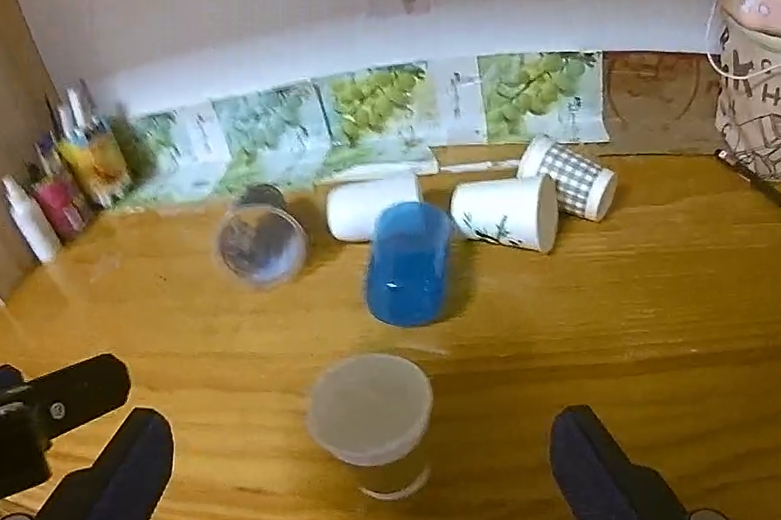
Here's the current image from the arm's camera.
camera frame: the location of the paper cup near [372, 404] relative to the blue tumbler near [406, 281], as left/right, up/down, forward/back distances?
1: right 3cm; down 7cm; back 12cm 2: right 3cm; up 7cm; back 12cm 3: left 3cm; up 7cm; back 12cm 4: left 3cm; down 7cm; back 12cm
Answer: 4: left 3cm; down 7cm; back 12cm
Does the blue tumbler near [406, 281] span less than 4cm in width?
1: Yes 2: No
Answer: 2: No
